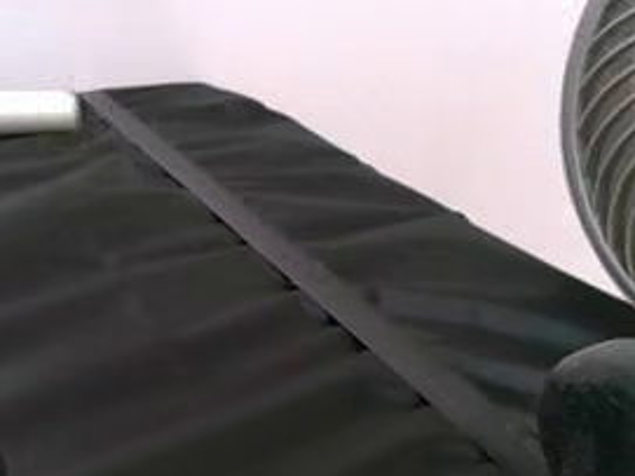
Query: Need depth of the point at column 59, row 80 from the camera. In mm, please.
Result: roughly 656 mm
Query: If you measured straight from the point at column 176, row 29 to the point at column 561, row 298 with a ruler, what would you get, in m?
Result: roughly 0.421 m
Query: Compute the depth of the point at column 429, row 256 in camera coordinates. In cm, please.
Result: roughly 39.9 cm
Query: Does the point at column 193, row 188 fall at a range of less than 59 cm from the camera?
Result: yes
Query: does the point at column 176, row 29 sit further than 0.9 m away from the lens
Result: no
